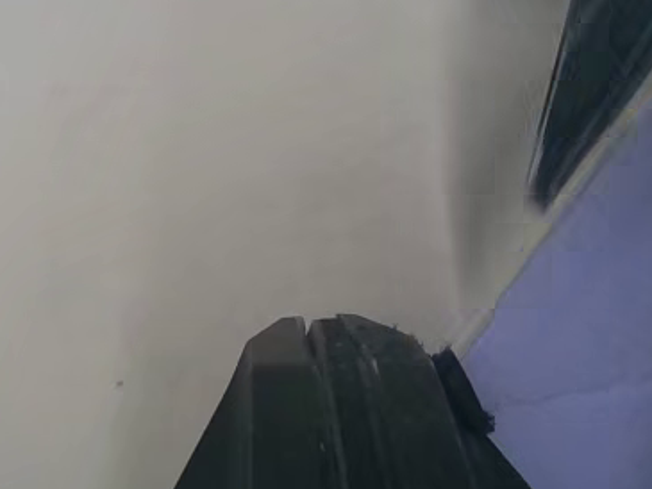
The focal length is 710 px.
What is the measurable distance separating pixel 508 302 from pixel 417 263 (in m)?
0.016

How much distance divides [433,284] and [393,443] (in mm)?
44

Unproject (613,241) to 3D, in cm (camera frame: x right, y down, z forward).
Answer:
(3.7, 0.0, 9.4)

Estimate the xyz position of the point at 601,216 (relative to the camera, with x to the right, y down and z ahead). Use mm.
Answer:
(36, -4, 96)

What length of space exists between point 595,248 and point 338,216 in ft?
0.130

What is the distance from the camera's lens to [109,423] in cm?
10.2

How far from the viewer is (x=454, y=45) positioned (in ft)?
0.433

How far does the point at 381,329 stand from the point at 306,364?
0.012m

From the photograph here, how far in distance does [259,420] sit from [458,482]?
1.9cm

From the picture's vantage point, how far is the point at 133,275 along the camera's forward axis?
0.117 meters

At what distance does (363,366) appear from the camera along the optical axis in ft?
0.234

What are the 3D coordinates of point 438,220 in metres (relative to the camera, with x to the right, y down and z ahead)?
(0.017, -0.004, 0.112)

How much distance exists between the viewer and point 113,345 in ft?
0.361

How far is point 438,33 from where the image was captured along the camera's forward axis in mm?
135

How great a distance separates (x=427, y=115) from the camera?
0.124 meters

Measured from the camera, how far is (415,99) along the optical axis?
0.127m

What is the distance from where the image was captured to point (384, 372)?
71 mm
